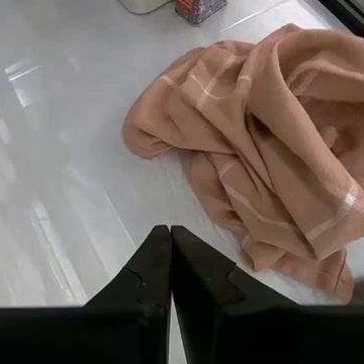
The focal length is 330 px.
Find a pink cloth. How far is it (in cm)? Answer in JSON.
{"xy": [297, 131], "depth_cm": 25.0}
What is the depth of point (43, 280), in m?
0.331
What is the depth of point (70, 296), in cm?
32.4
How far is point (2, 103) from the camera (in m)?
0.411
